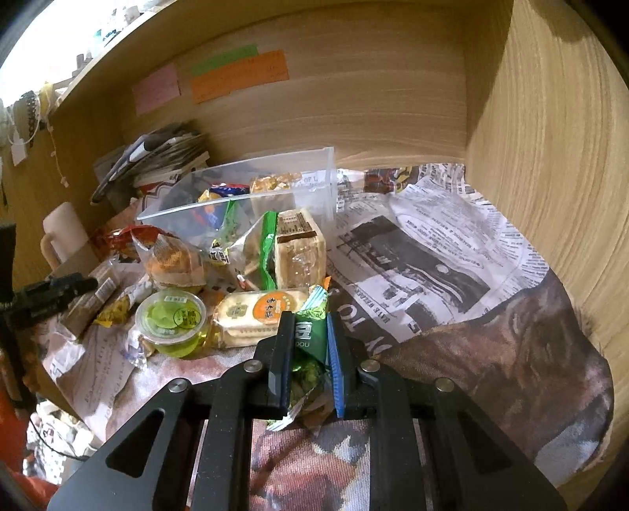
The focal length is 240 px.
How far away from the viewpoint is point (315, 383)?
0.102 m

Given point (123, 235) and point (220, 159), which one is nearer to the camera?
point (123, 235)

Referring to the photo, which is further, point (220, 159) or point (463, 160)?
point (220, 159)

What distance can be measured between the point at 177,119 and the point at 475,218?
0.586 m

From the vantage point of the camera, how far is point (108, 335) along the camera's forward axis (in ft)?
0.622

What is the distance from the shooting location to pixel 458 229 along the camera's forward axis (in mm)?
254

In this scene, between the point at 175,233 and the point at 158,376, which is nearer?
the point at 158,376

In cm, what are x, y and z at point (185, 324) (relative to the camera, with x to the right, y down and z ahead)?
(-8.9, 4.6, 15.6)

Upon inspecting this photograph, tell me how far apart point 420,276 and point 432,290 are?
0.022 meters

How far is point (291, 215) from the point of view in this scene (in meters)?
0.219

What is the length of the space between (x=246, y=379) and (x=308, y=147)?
429mm

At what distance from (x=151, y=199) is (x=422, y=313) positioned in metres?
0.457

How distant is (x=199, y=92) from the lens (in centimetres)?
36.4

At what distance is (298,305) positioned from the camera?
168mm

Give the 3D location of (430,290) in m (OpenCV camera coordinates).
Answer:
(0.099, 0.024, 0.179)

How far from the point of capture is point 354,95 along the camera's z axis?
0.337m

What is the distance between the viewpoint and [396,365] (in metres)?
0.132

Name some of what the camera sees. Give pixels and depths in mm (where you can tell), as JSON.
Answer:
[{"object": "orange-labelled cracker pack", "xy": [258, 316], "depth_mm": 167}, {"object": "clear plastic box", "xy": [251, 188]}, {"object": "green pea snack packet", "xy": [310, 353], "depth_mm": 100}, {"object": "green jelly cup", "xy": [170, 320], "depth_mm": 154}, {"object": "wooden wall", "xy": [550, 157]}]
